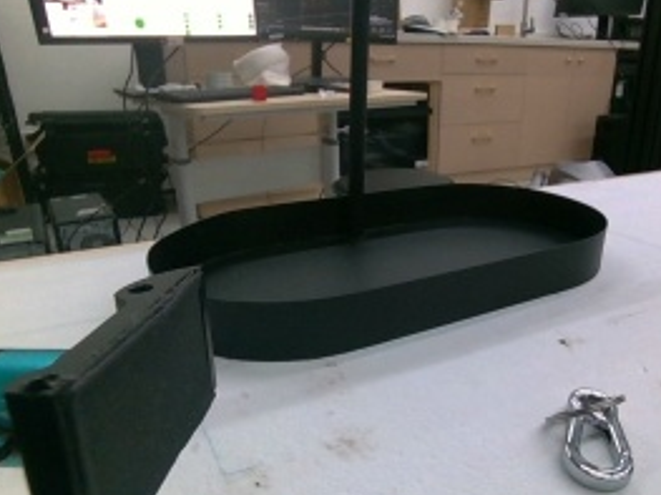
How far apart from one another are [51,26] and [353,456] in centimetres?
158.1

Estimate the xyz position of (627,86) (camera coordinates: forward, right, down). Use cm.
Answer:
(323.8, 185.7, -101.3)

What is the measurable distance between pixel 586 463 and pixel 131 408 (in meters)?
0.161

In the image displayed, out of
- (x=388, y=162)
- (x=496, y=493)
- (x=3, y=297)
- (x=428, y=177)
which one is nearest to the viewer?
(x=496, y=493)

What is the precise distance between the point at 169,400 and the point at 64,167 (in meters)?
2.749

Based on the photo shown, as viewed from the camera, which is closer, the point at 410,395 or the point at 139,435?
the point at 139,435

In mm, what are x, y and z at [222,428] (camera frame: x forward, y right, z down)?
(210, -40, 68)

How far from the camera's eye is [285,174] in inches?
80.72

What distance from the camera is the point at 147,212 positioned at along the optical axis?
2748 mm

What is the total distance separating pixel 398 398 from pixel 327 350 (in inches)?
1.80

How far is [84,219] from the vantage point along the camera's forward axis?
1574 millimetres

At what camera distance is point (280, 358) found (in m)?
0.252

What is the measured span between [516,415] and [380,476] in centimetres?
6.2

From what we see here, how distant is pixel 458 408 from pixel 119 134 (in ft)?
8.611

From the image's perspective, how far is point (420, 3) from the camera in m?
2.859

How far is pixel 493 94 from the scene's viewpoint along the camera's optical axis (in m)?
2.928

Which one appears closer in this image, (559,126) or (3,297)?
(3,297)

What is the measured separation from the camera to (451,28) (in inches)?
113.56

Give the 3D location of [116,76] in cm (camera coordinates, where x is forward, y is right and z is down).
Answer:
(281.8, -102.4, -82.9)

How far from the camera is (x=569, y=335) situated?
262 mm

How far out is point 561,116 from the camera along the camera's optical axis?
3.150m

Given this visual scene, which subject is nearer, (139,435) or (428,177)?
(139,435)

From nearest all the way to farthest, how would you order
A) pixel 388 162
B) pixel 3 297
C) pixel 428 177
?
pixel 3 297, pixel 428 177, pixel 388 162
